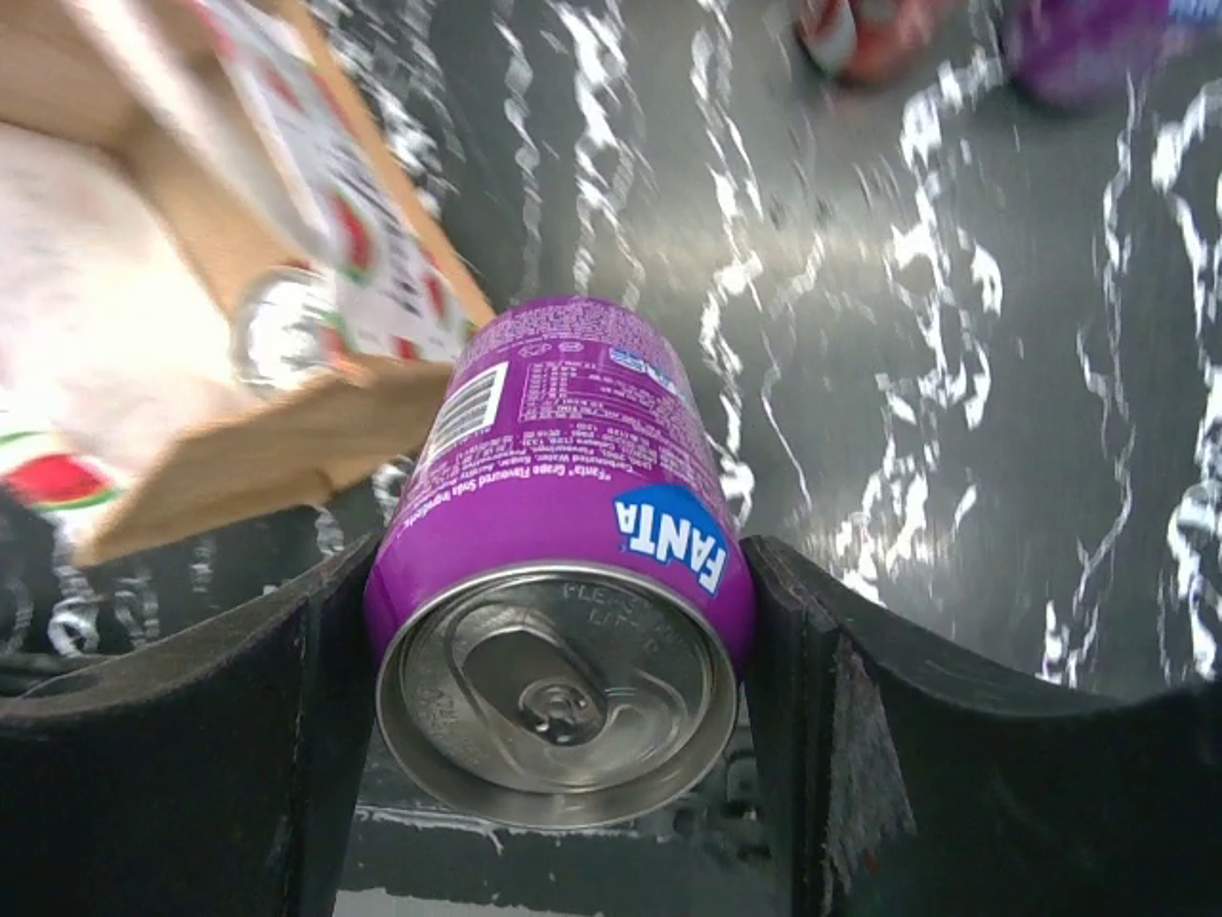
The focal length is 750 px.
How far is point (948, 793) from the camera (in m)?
0.066
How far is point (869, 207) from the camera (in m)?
0.349
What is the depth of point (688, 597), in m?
0.106
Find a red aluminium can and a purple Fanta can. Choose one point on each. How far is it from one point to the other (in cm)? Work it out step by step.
Red aluminium can: pixel (860, 39), depth ≈ 29.8 cm
Purple Fanta can: pixel (562, 600), depth ≈ 10.5 cm
Difference in the image plane ≈ 21.7 cm
Depth difference = 29.8 − 10.5 = 19.3 cm
Total distance = √(difference in the image plane² + depth difference²) = √(21.7² + 19.3²) = 29.0 cm
